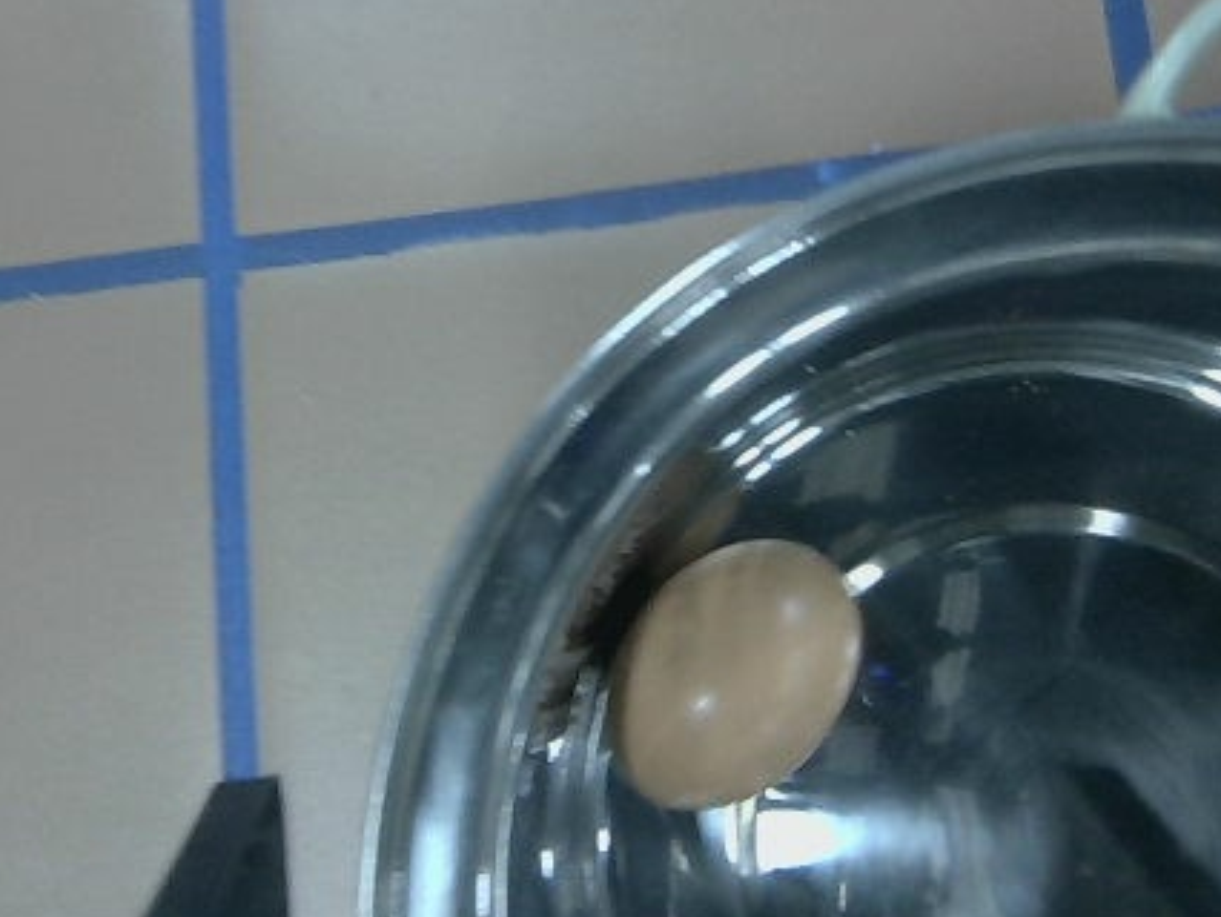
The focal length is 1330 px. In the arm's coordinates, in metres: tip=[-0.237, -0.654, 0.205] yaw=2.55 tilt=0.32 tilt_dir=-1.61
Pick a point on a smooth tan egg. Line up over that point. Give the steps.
Smooth tan egg: at (735, 671)
Going straight down, the gripper lands at: (712, 715)
Error right in the image ≈ 0.004 m
Error up in the image ≈ 0.008 m
Image right, in the arm's axes = (cos(yaw), sin(yaw)) = (cos(2.55), sin(2.55)) = (-0.830, 0.558)
Image up, in the arm's axes = (-sin(yaw), cos(yaw)) = (-0.558, -0.830)
Move = error right · image right + error up · image up = 0.004 · (-0.830, 0.558) + 0.008 · (-0.558, -0.830) = (-0.008, -0.004) m
New position = tip + move = (-0.237, -0.654) + (-0.008, -0.004) = (-0.245, -0.658) m
Distance to move = √((-0.008)² + (-0.004)²) = 0.009 m
Lined up before the move (within 0.02 m)? 0.009 < 0.02, so yes
